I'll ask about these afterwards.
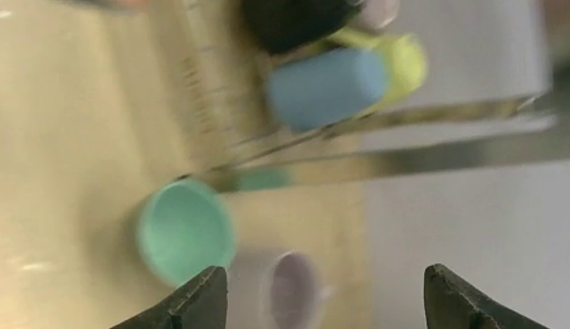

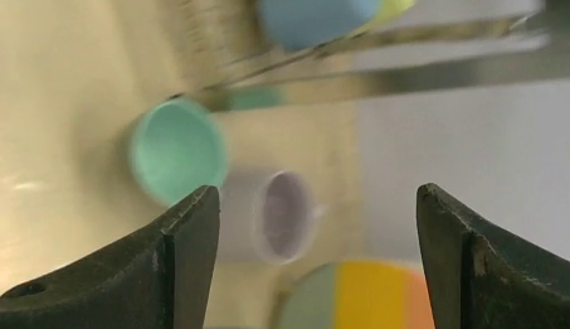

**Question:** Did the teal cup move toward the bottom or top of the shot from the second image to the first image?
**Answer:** Bottom

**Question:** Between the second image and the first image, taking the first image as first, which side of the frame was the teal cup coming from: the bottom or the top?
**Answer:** The bottom

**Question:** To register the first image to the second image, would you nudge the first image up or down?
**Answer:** Up

